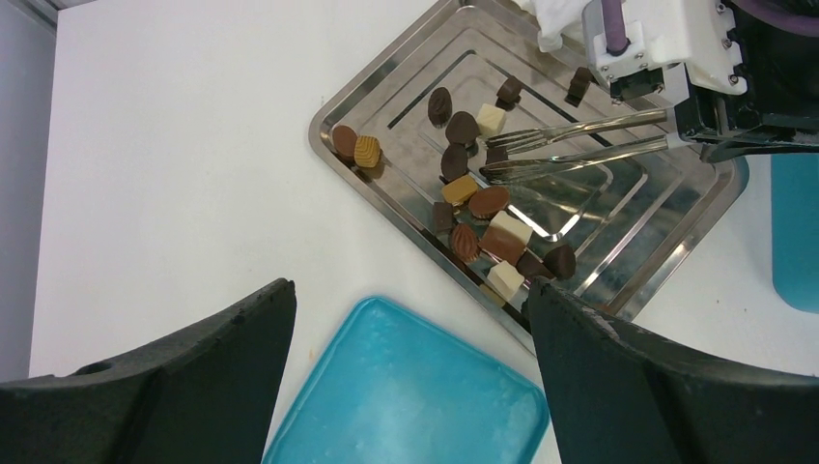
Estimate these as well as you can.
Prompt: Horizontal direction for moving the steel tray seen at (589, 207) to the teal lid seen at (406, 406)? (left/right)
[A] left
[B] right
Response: A

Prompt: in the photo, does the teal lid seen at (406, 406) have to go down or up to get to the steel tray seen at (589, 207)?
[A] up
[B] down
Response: A

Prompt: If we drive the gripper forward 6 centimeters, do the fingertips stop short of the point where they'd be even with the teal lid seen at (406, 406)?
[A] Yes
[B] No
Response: B

